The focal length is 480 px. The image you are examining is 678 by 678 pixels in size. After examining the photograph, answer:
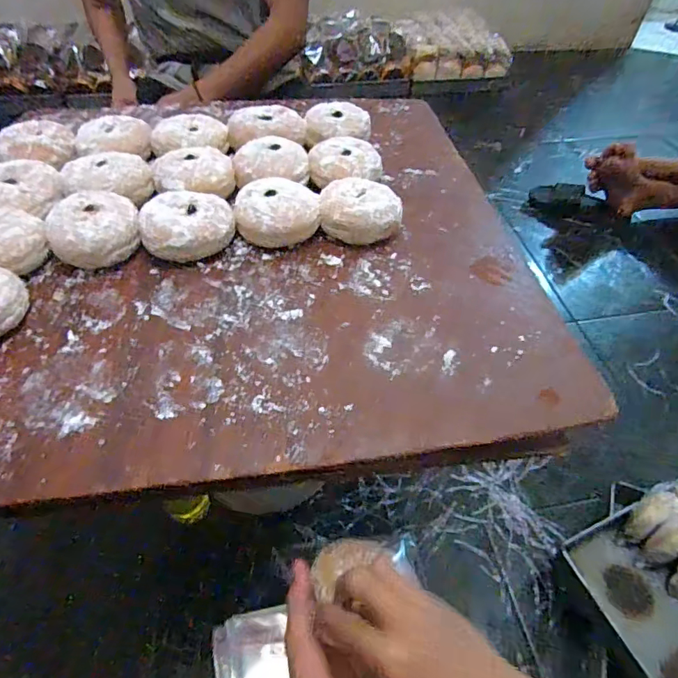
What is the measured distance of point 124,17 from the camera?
1.003m

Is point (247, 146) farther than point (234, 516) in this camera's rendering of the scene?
No

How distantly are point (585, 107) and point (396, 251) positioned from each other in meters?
2.236

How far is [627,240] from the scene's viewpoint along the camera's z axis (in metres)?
1.254

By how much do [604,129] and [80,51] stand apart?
2.199m

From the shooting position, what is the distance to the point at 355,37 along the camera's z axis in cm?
169.5

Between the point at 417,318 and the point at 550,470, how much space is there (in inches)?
23.99

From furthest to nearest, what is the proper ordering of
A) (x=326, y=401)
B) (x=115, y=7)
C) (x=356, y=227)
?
(x=115, y=7) > (x=356, y=227) > (x=326, y=401)

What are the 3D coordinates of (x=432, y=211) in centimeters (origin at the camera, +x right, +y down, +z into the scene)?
(10.5, -14.3, 54.1)

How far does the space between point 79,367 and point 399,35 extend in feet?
5.876

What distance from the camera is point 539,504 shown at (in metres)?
0.843

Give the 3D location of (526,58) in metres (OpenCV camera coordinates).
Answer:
(0.847, -1.268, 2.168)

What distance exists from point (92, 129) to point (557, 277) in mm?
1086

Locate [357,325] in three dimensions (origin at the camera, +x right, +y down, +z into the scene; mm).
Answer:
(16, -12, 428)

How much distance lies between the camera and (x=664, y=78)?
1976mm

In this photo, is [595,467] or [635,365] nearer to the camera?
[595,467]

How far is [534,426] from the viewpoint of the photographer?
36.8 cm

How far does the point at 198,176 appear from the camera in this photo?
49.5cm

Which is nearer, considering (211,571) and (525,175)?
(211,571)

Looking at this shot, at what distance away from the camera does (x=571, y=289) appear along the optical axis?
1.206 m

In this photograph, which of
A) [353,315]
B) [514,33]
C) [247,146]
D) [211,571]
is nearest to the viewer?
[353,315]

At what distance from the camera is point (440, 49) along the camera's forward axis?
1.738m

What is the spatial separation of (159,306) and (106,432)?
0.128m
